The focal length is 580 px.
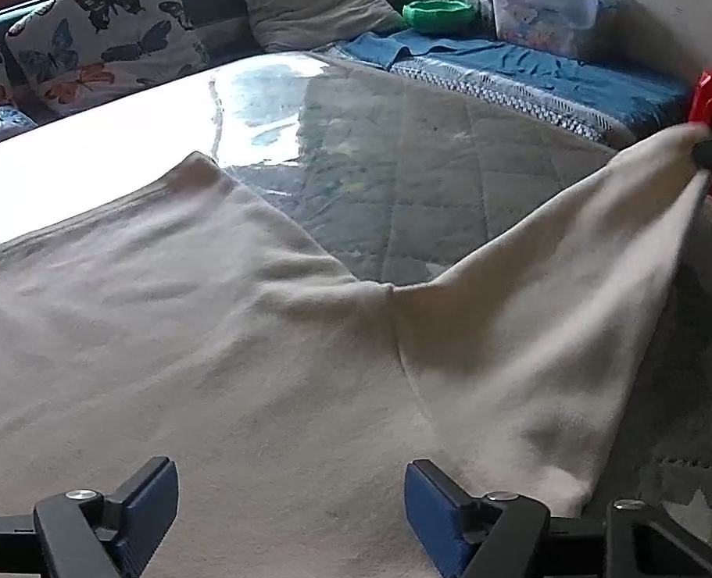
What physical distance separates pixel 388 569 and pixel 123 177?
1.096ft

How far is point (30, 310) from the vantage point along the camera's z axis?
0.254 metres

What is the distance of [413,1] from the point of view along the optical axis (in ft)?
7.408

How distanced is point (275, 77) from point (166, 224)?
30.9 centimetres

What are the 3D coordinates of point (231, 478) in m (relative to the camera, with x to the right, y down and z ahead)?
(-0.039, 0.061, 0.177)

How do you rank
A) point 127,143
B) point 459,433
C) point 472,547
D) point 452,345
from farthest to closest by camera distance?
point 127,143
point 452,345
point 459,433
point 472,547

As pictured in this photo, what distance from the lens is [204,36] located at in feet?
6.511

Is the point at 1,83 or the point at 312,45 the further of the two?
the point at 312,45

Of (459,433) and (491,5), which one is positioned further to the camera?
(491,5)

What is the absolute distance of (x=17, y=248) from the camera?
306mm

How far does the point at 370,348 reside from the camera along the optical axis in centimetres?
22.0

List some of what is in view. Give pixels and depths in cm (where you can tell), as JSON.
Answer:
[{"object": "glass-topped table", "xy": [406, 148]}, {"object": "cream-white garment", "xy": [133, 343], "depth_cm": 23.2}, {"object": "clear storage box", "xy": [547, 7]}]

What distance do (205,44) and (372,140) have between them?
6.116ft

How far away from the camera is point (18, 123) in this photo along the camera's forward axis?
4.775 feet

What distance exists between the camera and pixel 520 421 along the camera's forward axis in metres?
0.188

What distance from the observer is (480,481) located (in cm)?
17.0

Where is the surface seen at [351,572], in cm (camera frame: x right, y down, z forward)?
(0.0, 7.9, 15.0)

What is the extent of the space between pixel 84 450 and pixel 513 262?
191 mm
